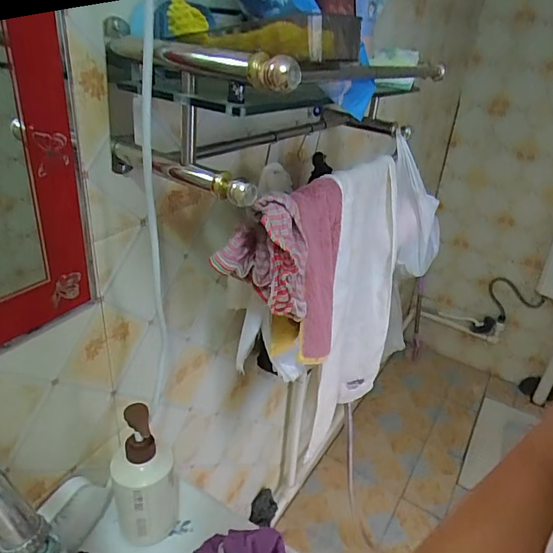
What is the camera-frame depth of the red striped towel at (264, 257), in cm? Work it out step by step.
Edge pixels: (277, 193), (277, 315)
Actual span across the view ≈ 13.7 cm
Apparent span = 315 − 193 = 122 px
Focal length ≈ 460 px
Depth = focal length × actual span / apparent span = 460 × 13.7 / 122 = 51.7 cm
